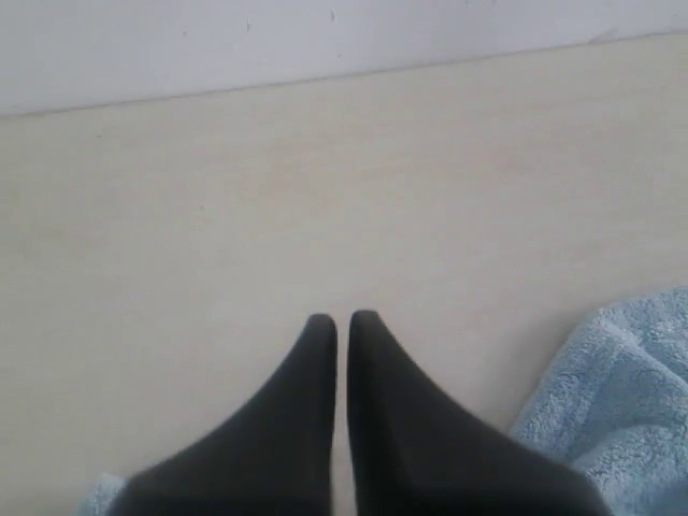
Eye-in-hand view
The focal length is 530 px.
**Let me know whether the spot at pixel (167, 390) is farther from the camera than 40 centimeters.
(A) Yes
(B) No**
B

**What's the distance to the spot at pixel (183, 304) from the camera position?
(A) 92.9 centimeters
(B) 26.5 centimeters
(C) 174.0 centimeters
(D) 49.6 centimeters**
B

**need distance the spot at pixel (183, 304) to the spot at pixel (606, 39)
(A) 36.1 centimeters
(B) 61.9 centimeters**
A

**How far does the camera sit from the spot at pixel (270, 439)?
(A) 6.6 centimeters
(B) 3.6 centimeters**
A

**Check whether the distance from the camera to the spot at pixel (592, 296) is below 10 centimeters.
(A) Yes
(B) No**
B

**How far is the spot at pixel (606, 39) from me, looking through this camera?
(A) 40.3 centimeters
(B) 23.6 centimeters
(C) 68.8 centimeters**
A

